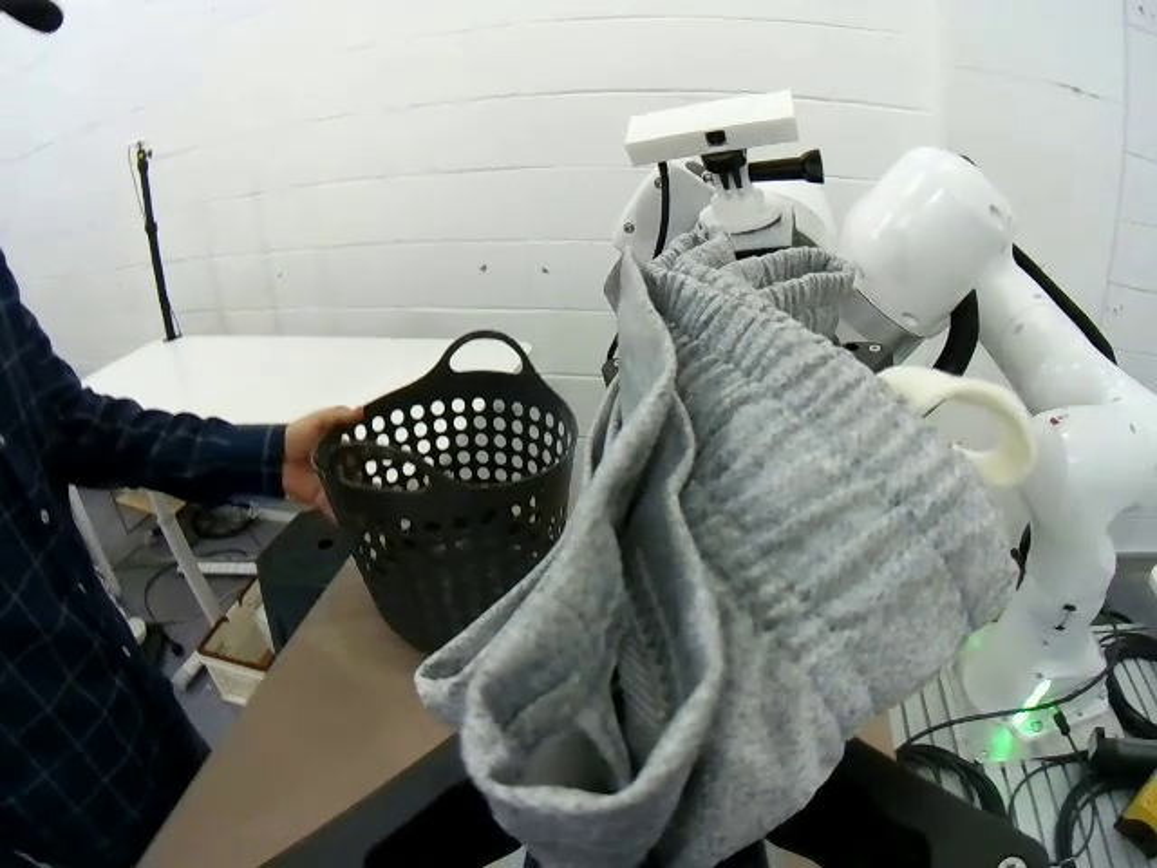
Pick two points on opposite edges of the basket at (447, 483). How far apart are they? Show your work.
True size ≈ 23.7 cm
Opposite edges: (357, 561), (565, 405)
Apparent size = √((565 − 357)² + (561 − 405)²) = 260 px
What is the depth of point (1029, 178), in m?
1.28
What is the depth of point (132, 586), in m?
1.89
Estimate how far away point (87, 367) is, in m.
2.16
